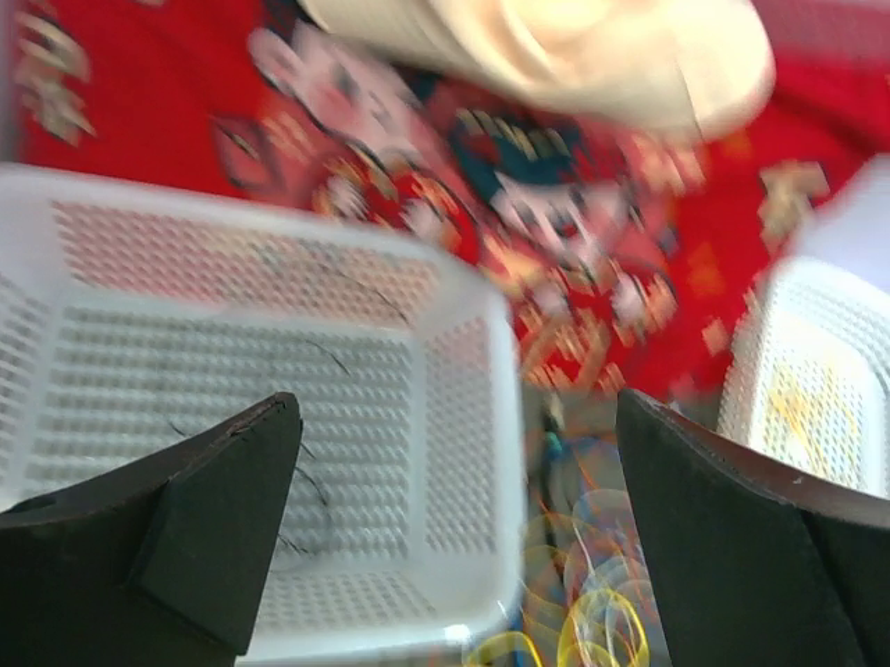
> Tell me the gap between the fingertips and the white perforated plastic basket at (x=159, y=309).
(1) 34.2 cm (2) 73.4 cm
1
